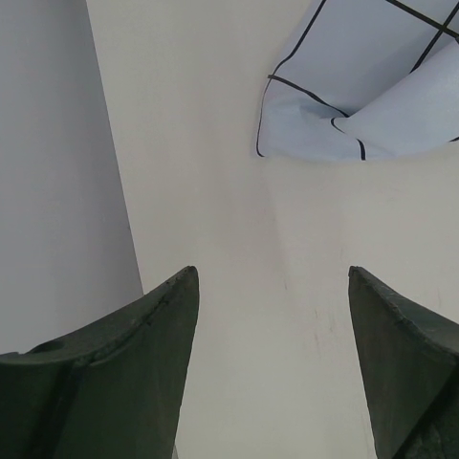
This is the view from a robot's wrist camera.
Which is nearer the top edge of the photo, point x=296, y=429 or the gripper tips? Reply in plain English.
The gripper tips are closer to the top edge than point x=296, y=429.
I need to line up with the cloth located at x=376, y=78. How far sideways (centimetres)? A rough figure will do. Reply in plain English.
Probably 7 cm right.
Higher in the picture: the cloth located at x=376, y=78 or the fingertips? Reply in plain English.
In the picture, the cloth located at x=376, y=78 appears higher than the fingertips.
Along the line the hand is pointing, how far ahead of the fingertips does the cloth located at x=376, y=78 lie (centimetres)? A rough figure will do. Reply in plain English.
Still 15 cm.
